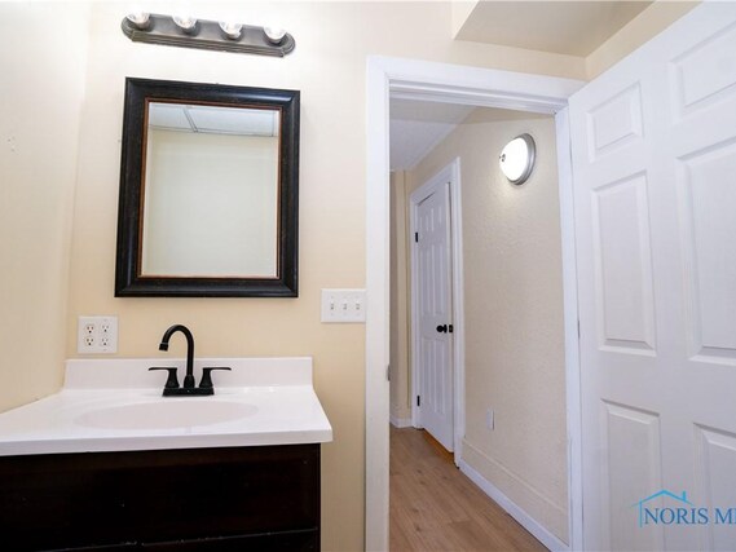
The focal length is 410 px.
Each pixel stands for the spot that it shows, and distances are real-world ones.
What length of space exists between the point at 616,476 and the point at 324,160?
4.97 feet

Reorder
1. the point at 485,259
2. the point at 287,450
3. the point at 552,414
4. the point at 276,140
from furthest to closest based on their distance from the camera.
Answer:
1. the point at 485,259
2. the point at 552,414
3. the point at 276,140
4. the point at 287,450

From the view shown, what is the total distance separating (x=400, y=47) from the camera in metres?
1.56

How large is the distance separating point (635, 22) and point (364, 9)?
3.25 feet

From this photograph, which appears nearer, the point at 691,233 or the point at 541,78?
the point at 691,233

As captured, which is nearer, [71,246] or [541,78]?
[71,246]

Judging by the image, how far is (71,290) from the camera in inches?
50.4

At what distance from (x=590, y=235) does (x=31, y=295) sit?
1.85 meters

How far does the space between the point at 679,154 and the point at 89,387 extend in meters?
1.91

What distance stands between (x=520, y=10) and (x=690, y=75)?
23.3 inches

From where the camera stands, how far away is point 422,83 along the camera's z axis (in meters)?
1.57

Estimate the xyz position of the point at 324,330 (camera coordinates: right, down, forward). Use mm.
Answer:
(-153, 188, 1422)

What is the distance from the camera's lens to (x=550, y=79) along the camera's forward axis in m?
1.68

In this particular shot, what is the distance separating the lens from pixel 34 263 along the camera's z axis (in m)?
1.12

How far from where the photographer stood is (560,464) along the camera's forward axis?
190cm

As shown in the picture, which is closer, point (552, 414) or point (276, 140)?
point (276, 140)

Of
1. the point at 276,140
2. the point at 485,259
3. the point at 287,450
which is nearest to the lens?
the point at 287,450

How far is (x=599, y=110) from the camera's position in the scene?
1.56 m

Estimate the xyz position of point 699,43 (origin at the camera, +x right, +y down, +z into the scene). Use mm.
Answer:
(942, -662, 1187)

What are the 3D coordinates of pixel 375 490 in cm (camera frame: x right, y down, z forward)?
(3, 73, 140)

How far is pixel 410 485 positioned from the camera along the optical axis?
8.41ft

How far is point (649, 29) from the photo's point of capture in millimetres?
1455

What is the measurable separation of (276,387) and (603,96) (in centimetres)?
157
